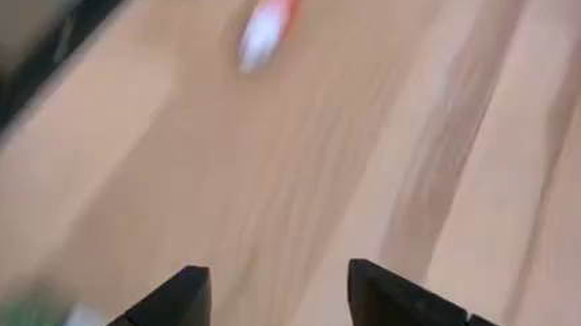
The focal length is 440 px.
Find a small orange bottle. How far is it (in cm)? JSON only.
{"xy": [266, 22], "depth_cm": 21.0}
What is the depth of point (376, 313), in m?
0.09
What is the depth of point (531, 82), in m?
0.25
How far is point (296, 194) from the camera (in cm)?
19.6
